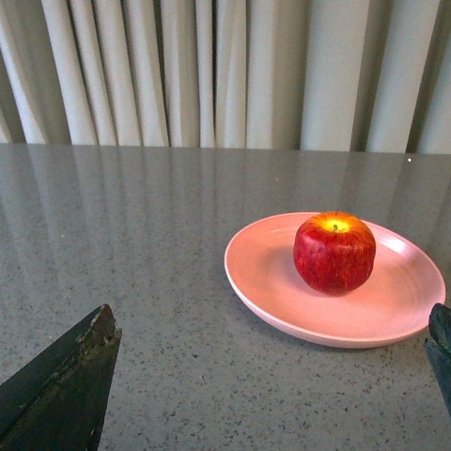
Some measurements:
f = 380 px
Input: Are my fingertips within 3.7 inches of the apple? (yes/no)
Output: no
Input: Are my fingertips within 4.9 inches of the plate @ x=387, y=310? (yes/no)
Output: no
